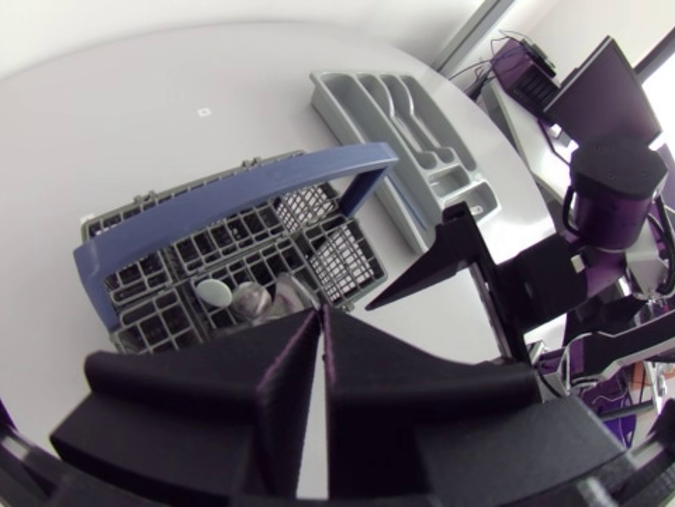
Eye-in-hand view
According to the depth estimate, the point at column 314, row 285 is 24.8 centimeters from the camera.
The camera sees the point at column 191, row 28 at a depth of 47.6 centimeters.
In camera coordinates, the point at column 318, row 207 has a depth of 27.6 centimeters.
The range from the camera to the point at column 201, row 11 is 47.0 centimeters.
